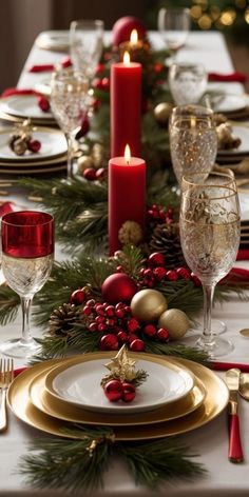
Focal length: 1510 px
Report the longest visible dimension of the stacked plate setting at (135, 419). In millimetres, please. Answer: 320 millimetres
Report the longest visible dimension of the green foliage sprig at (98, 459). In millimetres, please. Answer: 249 millimetres
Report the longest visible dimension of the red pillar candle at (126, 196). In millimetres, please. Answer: 200 millimetres
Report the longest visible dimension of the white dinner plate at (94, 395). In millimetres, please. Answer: 219 millimetres
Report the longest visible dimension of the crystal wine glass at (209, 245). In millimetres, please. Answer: 275 millimetres
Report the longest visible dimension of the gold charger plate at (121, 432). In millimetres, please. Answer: 316 millimetres
